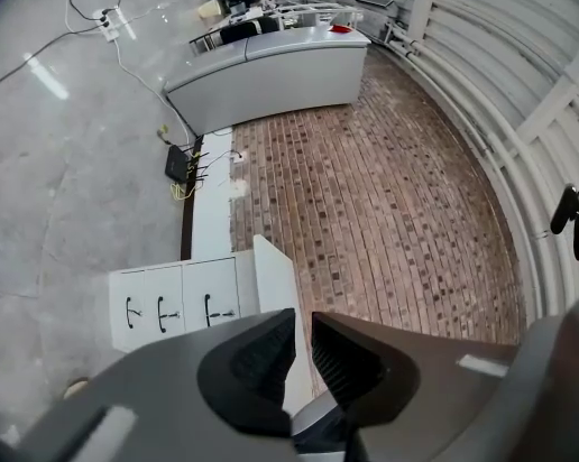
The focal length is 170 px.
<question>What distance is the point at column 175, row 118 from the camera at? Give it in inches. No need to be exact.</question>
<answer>Roughly 43in from the viewpoint.</answer>
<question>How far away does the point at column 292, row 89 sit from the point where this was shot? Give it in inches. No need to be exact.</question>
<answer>Looks like 43in.</answer>
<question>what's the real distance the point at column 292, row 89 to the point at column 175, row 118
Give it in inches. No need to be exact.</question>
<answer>Roughly 38in.</answer>
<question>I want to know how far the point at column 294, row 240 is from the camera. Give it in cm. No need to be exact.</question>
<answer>I'd say 103cm.</answer>
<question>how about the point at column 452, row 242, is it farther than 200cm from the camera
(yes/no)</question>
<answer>no</answer>
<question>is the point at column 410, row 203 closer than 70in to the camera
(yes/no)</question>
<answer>yes</answer>
